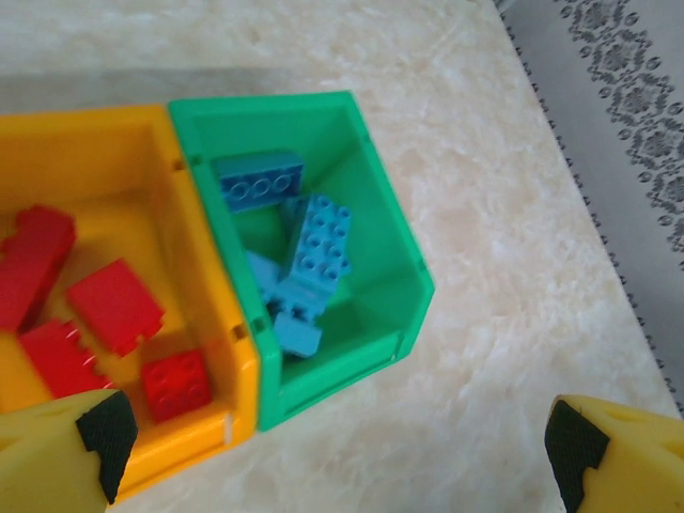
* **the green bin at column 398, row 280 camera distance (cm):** 28
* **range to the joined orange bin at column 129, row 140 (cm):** 22
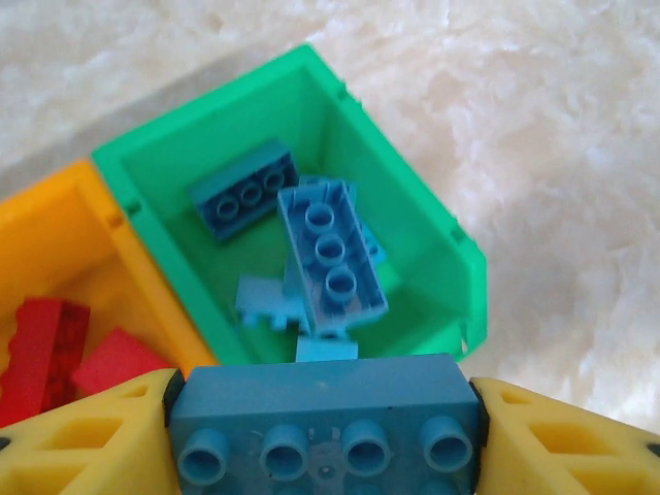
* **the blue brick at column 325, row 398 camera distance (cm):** 8
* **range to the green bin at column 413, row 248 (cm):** 22
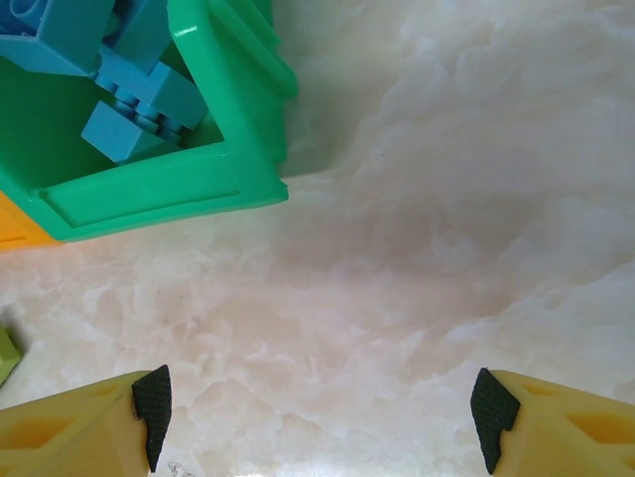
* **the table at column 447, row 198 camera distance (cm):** 15
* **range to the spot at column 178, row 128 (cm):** 19
